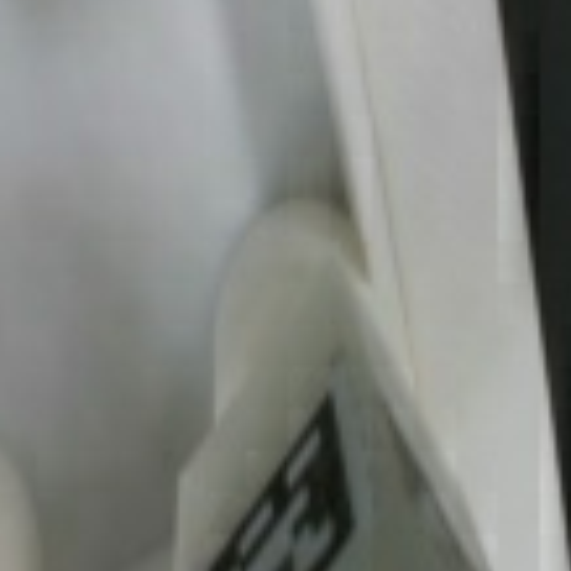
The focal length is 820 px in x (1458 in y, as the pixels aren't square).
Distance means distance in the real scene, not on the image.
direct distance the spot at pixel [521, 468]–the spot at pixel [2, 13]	10 centimeters
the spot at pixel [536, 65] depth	15 centimeters
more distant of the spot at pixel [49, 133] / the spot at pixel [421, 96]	the spot at pixel [49, 133]
